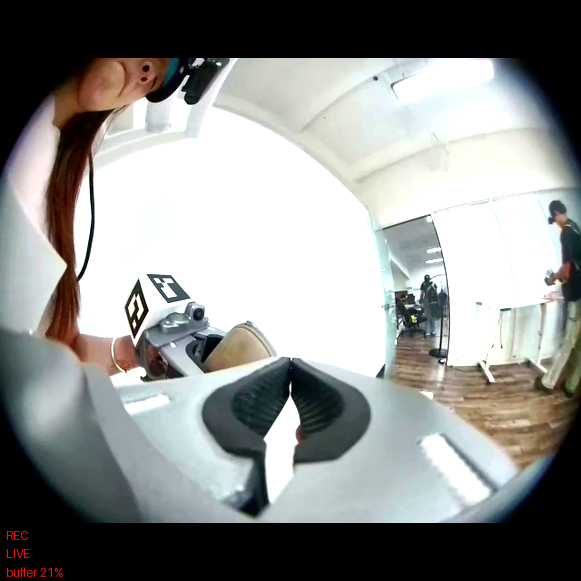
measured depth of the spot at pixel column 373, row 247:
1825mm
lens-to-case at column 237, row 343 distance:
137mm
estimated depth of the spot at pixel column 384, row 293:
1812mm
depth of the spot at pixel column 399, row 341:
2867mm
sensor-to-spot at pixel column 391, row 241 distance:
2365mm
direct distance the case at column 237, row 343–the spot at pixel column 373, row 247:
2228mm
